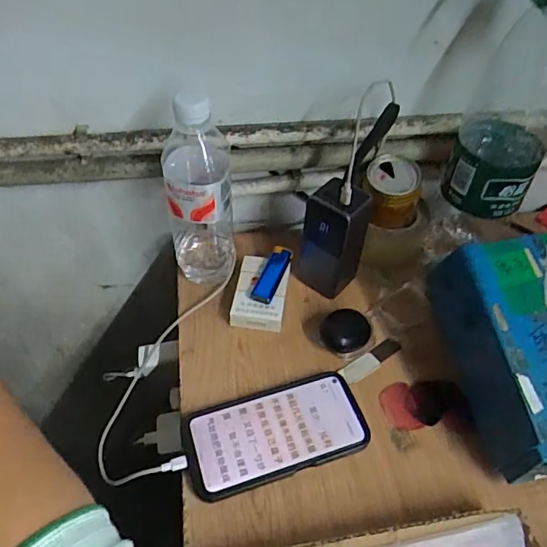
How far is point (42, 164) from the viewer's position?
0.525 meters

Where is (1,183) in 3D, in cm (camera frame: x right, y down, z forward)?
(-29.2, -9.7, 53.0)

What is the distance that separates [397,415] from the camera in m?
0.486

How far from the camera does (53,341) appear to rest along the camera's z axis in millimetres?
775

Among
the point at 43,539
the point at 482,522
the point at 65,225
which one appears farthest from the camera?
the point at 65,225

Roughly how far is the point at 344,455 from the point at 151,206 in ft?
1.222

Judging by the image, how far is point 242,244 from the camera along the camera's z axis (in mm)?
663

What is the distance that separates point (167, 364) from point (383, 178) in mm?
329

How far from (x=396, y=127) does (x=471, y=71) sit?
9.4 cm

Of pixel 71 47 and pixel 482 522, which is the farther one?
pixel 71 47

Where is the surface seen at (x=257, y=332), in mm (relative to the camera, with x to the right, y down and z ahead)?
(-18, 66, 550)

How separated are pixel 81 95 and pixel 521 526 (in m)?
0.560

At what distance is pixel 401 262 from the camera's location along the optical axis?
62.9cm

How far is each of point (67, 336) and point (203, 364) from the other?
36.0cm

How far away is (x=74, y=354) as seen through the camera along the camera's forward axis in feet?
2.641

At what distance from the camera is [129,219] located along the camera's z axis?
633 mm

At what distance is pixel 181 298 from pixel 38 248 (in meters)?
0.211

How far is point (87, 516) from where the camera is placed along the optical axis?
0.225 metres

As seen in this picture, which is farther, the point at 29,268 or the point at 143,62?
the point at 29,268

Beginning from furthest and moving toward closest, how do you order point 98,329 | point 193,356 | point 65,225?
point 98,329, point 65,225, point 193,356

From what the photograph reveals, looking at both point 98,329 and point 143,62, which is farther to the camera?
point 98,329

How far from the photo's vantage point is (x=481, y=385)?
460mm

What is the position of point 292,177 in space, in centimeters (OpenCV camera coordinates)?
(2.2, -11.6, 59.3)
